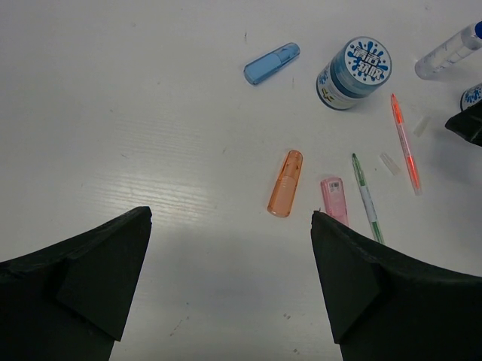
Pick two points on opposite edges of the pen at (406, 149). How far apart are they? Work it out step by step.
True size ~ 14.6 cm
Opposite edges: (391, 94), (419, 194)
Size in the image = sqrt((419 - 391)**2 + (194 - 94)**2) = 104 px
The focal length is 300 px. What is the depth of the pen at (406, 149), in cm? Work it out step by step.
Distance = focal length * true size / size in the image = 300 * 14.6 / 104 = 42.1 cm
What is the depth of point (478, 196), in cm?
42.0
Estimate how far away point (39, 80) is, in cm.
33.6
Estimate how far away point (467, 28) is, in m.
0.355
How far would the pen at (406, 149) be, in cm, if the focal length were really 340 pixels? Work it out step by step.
Distance = focal length * true size / size in the image = 340 * 14.6 / 104 = 47.7 cm
